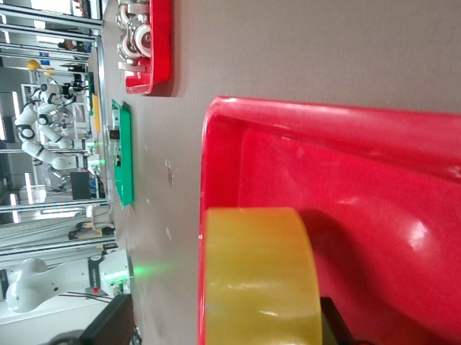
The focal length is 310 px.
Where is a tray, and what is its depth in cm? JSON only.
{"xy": [371, 206], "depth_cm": 14.9}
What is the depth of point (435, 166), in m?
0.11
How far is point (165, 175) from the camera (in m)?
0.55
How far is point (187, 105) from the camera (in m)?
0.40
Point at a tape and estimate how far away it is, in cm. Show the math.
Pixel: (260, 301)
Opposite edges: (202, 294), (319, 294)
Apparent span = 319 - 202 = 117 px
Physical span ~ 4.9 cm
Distance from the camera = focal length * physical span / apparent span = 310 * 4.9 / 117 = 13.0 cm
